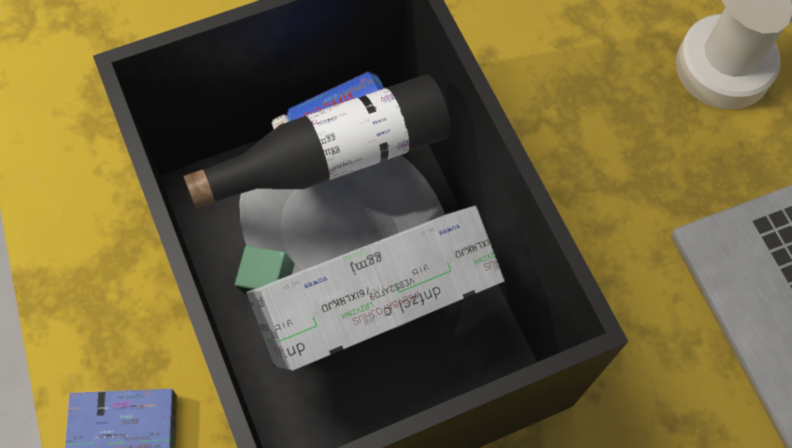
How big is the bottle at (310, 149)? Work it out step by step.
True size ≈ 23.1 cm
Opposite edges: (189, 192), (444, 103)
Size in the image = sqrt((444 - 189)^2 + (192 - 103)^2) = 270 px
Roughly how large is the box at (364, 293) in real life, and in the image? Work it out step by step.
True size ≈ 20.4 cm
Opposite edges: (262, 333), (491, 245)
Size in the image = sqrt((491 - 262)^2 + (333 - 245)^2) = 245 px
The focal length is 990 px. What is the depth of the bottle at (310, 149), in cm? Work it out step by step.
Depth = focal length * true size / size in the image = 990 * 23.1 / 270 = 84.7 cm
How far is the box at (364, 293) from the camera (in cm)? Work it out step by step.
Depth = focal length * true size / size in the image = 990 * 20.4 / 245 = 82.4 cm
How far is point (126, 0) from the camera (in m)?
1.13
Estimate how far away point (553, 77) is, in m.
1.10
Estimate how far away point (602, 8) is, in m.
1.14
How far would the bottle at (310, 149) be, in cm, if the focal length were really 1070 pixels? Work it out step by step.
Depth = focal length * true size / size in the image = 1070 * 23.1 / 270 = 91.5 cm
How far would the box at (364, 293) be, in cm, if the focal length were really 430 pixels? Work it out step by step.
Depth = focal length * true size / size in the image = 430 * 20.4 / 245 = 35.8 cm
